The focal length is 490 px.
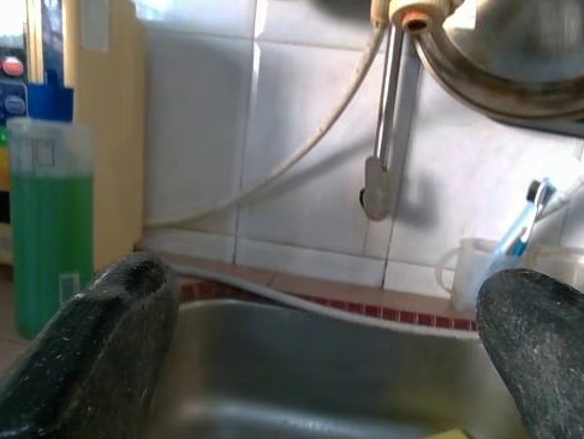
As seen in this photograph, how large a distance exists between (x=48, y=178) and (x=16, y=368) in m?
0.332

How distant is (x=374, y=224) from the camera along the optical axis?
0.586 meters

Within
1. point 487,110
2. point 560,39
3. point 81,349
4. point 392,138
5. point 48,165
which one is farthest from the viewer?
point 392,138

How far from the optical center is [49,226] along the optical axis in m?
0.364

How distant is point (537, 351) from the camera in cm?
7.8

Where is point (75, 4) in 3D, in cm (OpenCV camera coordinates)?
(-18.3, -18.1, 41.4)

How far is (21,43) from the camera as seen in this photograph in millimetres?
422

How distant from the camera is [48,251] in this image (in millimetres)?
367

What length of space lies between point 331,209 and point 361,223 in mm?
40

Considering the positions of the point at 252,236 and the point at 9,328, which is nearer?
the point at 9,328

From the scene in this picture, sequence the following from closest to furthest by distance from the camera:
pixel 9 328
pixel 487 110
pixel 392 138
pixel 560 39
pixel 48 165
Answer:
pixel 48 165
pixel 9 328
pixel 560 39
pixel 487 110
pixel 392 138

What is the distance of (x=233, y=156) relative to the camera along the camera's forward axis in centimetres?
59.5

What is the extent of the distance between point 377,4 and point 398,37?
0.158m

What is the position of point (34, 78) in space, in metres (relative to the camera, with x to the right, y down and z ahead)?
(-0.225, -0.123, 0.426)

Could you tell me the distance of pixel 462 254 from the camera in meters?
0.533

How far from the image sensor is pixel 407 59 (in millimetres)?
544

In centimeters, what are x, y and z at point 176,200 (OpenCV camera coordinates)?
(-14.7, -2.4, 61.6)

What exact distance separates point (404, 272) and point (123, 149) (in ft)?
1.165

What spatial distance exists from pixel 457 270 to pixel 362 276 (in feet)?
0.381

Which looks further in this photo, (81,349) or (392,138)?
(392,138)

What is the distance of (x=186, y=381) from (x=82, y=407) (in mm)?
482

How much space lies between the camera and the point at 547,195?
0.471 meters
